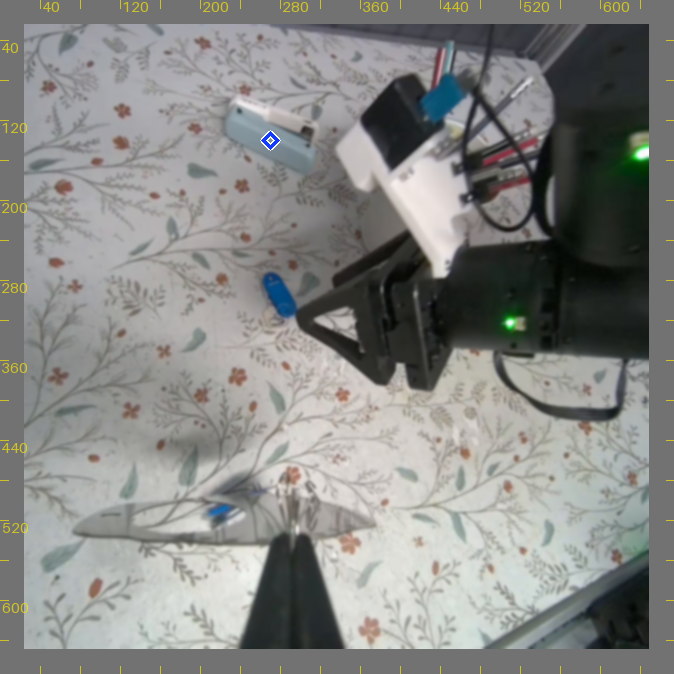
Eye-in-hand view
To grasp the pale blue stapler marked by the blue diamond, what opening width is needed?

52 mm

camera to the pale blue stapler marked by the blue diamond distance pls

403 mm

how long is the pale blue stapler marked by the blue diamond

104 mm

